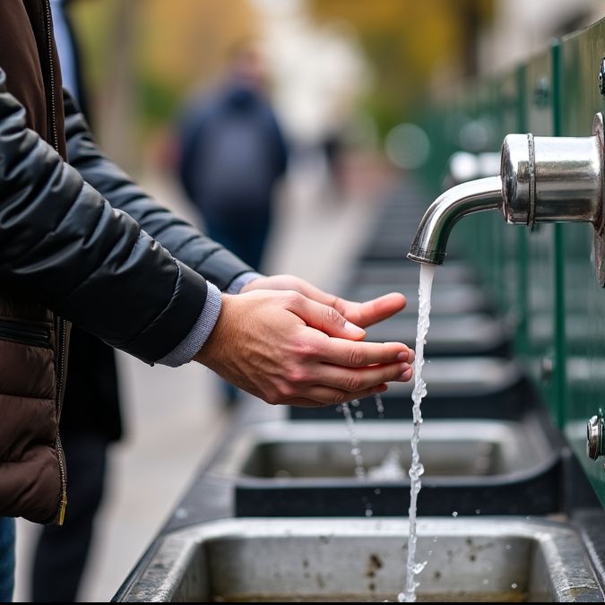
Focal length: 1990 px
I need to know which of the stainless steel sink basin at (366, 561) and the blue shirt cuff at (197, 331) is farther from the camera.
The stainless steel sink basin

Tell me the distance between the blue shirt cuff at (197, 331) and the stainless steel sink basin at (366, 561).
0.418 meters

